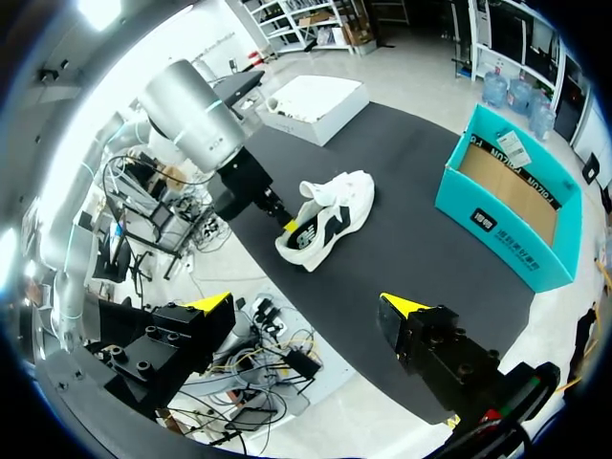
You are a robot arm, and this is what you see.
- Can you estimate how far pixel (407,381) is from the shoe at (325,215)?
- 42.0 centimetres
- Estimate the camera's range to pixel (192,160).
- 25.7 centimetres
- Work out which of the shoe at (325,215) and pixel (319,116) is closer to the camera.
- The shoe at (325,215)
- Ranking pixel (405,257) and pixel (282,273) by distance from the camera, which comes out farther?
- Pixel (282,273)
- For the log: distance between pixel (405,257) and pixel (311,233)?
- 23.0 centimetres
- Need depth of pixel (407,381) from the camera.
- 30.1 centimetres
